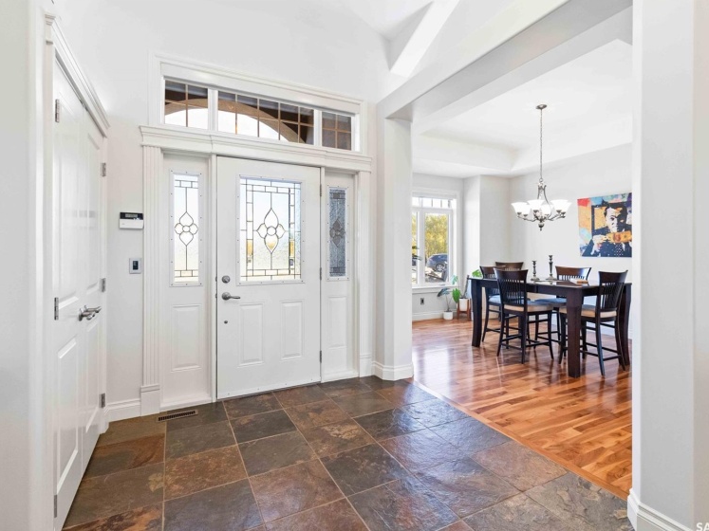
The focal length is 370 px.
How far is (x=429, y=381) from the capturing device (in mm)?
3569

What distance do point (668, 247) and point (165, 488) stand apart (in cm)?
269

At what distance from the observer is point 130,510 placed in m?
1.84

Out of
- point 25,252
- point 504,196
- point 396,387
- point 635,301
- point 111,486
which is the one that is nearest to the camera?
point 25,252

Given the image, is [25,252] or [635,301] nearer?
[25,252]

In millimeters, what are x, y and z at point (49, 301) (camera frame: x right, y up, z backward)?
(-1215, -143, -1527)

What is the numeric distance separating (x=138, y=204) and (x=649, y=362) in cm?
332

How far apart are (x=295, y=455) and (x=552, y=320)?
565 centimetres

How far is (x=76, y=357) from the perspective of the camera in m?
1.99

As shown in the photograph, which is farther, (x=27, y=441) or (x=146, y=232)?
(x=146, y=232)

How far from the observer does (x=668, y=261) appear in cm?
148

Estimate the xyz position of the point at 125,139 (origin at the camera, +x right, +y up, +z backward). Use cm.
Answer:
(-169, 93, -281)

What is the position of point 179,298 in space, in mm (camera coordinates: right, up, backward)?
(-1416, -267, -3060)

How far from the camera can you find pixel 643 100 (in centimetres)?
156

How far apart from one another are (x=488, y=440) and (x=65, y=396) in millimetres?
2390

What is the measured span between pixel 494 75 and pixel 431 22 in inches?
42.0

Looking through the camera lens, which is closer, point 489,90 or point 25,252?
point 25,252

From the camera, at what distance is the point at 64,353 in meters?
1.77

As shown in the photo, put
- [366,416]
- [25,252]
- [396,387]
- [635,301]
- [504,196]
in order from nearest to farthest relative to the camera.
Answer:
1. [25,252]
2. [635,301]
3. [366,416]
4. [396,387]
5. [504,196]

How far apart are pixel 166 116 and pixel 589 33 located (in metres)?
3.02

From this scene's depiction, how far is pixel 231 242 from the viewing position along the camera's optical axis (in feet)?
10.4

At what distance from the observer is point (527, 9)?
2.08 m

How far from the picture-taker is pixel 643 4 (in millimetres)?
1546
